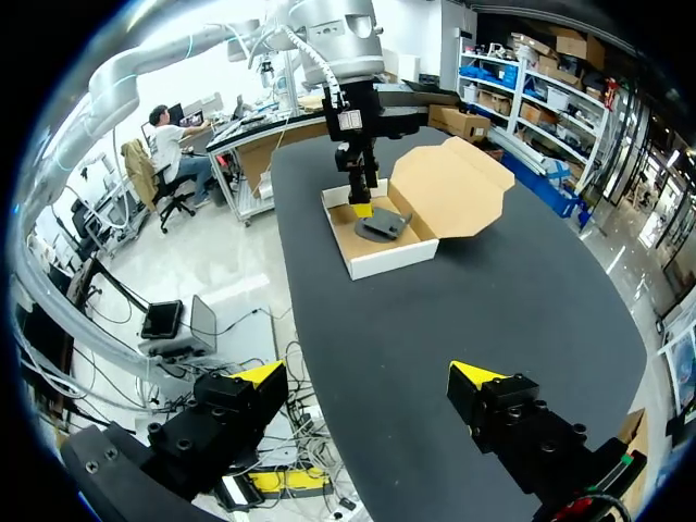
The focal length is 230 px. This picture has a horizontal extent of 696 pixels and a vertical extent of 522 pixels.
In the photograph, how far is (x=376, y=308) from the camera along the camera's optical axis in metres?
0.32

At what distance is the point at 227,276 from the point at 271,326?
0.57 meters

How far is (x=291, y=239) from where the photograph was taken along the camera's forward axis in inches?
16.04

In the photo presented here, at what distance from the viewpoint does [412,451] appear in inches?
7.97

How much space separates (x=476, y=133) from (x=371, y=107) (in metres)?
2.19

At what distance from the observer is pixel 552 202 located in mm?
1648

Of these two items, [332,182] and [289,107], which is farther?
[289,107]

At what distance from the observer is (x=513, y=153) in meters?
1.87

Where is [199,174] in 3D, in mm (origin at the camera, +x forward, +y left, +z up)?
(1751, 1722, 1081)

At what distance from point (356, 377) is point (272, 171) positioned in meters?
0.61

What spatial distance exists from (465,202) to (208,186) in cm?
240.8

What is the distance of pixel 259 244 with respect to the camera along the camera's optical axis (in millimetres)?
1463

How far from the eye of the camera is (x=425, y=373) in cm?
26.0

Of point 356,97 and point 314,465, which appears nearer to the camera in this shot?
point 356,97

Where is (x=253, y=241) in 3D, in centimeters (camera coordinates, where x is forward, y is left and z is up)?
(148.0, 78.4, 25.6)

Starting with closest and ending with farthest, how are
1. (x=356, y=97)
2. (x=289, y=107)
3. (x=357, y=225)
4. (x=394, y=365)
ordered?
(x=356, y=97) < (x=394, y=365) < (x=357, y=225) < (x=289, y=107)

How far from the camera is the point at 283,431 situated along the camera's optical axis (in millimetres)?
723
